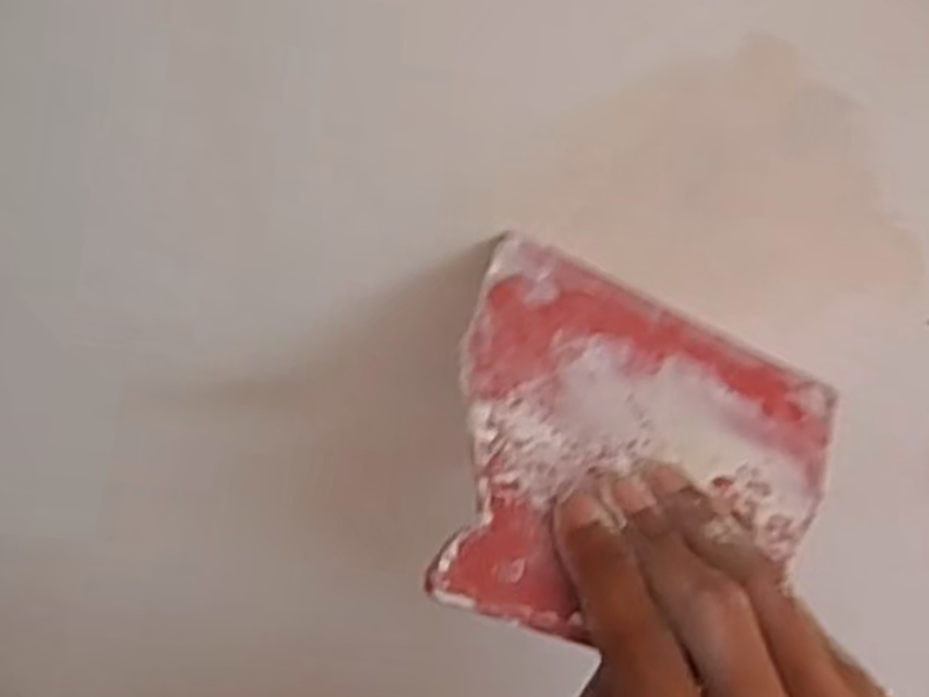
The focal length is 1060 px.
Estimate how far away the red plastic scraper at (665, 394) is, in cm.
30.2
